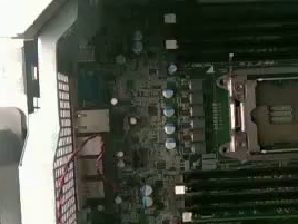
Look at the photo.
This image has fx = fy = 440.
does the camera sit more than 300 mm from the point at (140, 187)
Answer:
yes
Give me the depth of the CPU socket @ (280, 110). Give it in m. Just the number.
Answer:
0.351
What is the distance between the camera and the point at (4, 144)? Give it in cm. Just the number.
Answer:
35.9
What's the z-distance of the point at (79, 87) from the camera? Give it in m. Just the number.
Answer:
0.349
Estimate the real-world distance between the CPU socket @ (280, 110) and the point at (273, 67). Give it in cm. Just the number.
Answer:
3.6
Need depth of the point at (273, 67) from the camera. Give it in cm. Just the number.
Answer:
35.3
